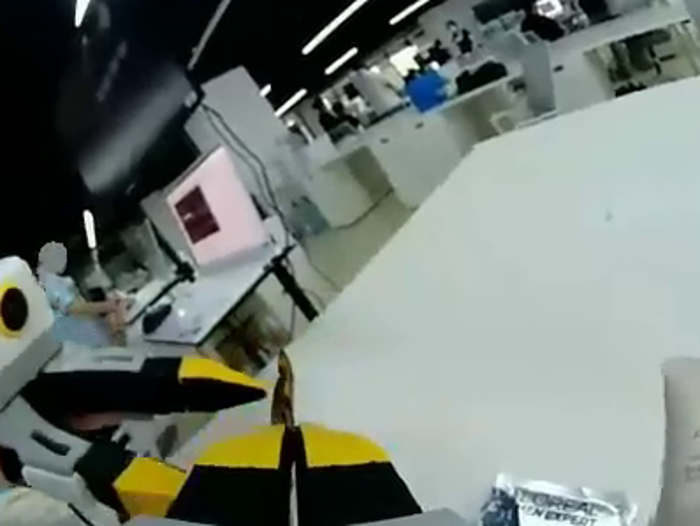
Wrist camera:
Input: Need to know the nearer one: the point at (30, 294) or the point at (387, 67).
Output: The point at (30, 294) sits closer.
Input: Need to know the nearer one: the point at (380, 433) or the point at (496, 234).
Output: The point at (380, 433) sits closer.
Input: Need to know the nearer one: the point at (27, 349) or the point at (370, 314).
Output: The point at (27, 349) sits closer.
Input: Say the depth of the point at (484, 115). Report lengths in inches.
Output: Close to 97.7 in.
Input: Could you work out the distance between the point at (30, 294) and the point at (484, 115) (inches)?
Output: Around 111.8 in.
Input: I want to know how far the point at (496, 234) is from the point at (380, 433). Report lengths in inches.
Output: They're about 14.8 in apart.
